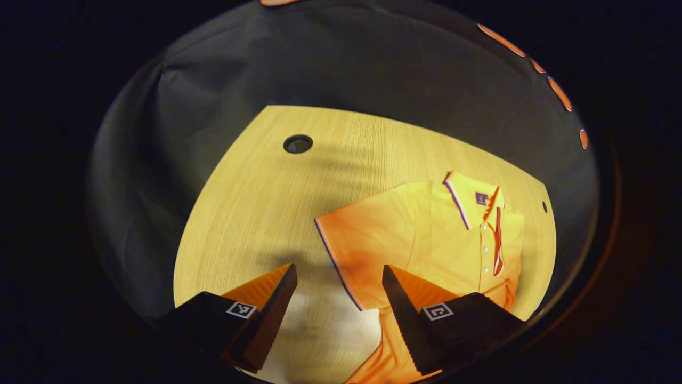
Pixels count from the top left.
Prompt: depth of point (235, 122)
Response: 39.2 centimetres

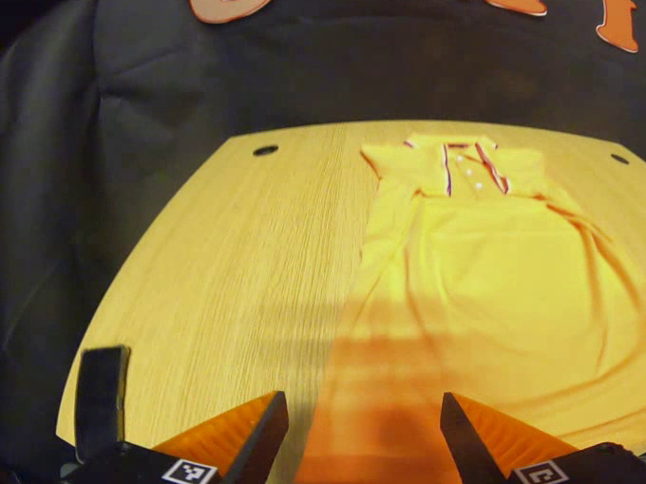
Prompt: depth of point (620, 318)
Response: 17.8 centimetres

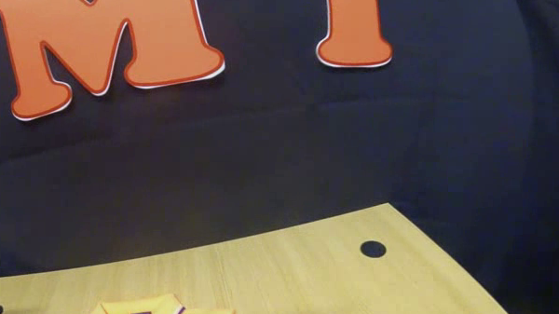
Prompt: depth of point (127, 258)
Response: 52.9 centimetres

